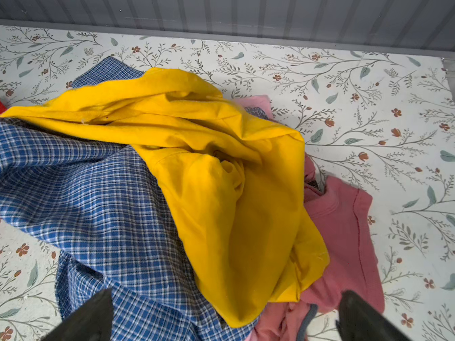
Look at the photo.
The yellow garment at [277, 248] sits 111 millimetres from the gripper's fingertips.
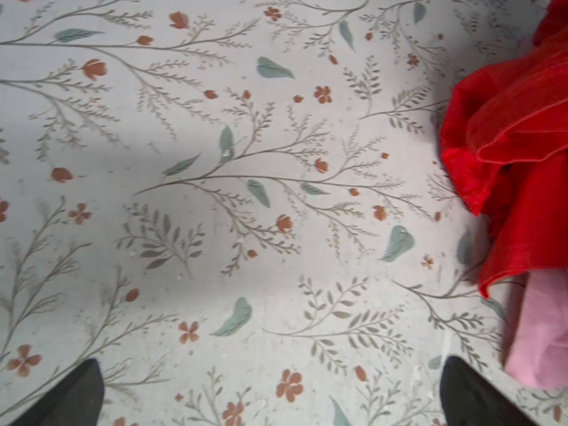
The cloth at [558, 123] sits 225 millimetres from the gripper's fingertips.
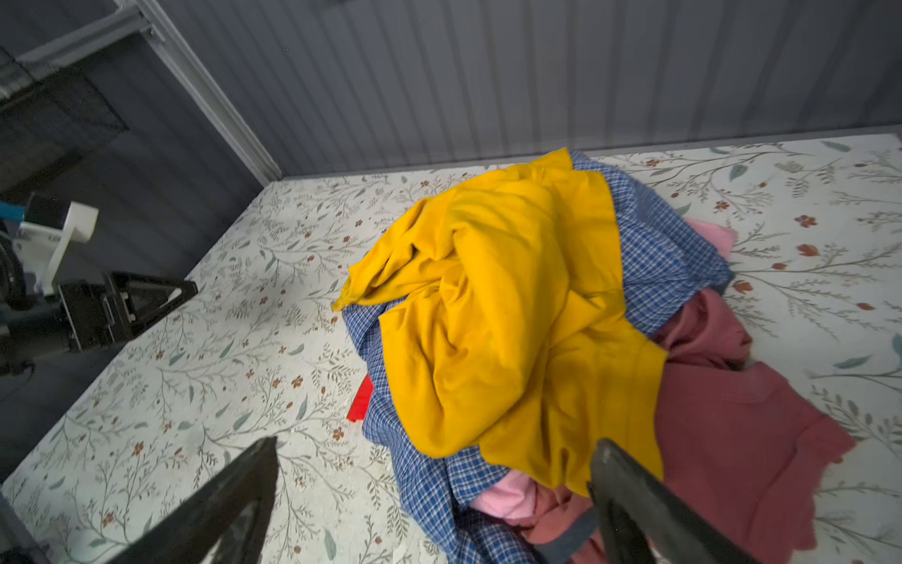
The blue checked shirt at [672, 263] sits 246 millimetres from the gripper's fingertips.
